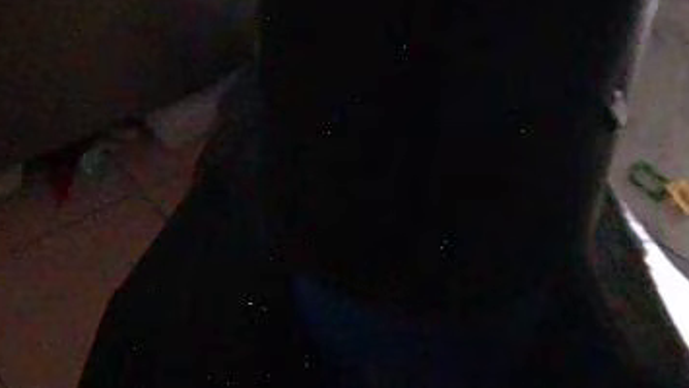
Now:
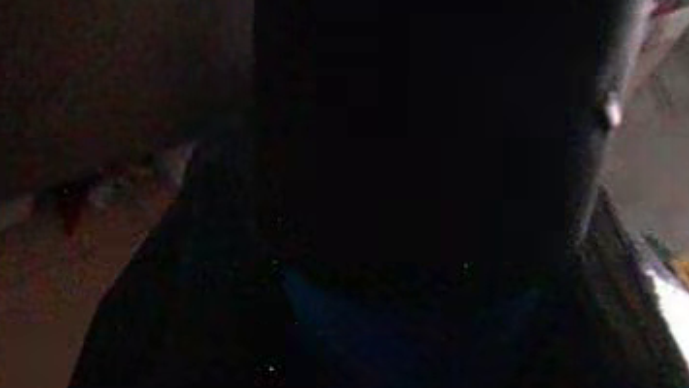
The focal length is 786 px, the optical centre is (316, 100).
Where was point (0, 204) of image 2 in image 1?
out of view
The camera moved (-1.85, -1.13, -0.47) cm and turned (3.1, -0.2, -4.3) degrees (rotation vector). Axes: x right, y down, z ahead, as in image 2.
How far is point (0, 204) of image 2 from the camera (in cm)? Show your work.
Same point in image 1: out of view, so can't triangulate
Estimated depth ≈ 92.4 cm
